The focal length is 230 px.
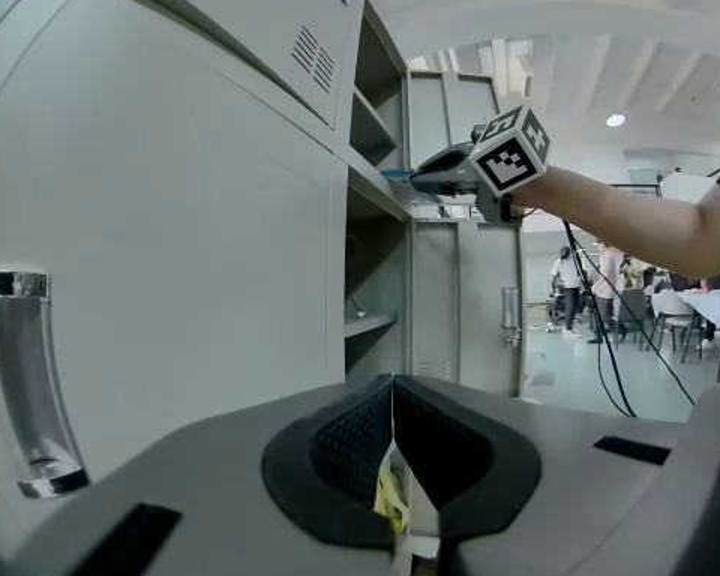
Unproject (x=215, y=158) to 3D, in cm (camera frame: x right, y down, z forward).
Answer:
(-10.0, -8.4, 12.8)

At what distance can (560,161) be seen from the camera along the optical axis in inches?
146.73

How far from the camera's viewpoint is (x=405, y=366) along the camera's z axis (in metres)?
0.504

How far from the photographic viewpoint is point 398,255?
20.96 inches

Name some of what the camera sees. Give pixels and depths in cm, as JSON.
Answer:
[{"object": "packet", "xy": [393, 176], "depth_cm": 34.1}]

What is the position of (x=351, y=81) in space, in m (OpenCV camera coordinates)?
(-0.021, -0.293, 0.252)

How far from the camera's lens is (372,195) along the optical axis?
1.139ft

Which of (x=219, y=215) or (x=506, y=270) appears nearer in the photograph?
(x=219, y=215)

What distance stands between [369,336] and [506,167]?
48.4 centimetres

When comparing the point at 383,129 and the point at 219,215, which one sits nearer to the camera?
the point at 219,215

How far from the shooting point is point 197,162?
118 mm

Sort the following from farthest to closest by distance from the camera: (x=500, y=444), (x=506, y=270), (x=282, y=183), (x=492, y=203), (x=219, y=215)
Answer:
1. (x=506, y=270)
2. (x=492, y=203)
3. (x=282, y=183)
4. (x=219, y=215)
5. (x=500, y=444)

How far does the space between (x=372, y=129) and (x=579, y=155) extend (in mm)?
6568

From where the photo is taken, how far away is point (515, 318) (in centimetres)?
43.4

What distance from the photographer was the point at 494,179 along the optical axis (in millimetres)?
216

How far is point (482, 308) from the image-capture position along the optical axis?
0.451 m

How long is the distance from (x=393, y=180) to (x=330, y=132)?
15.7cm

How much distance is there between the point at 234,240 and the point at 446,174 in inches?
10.76
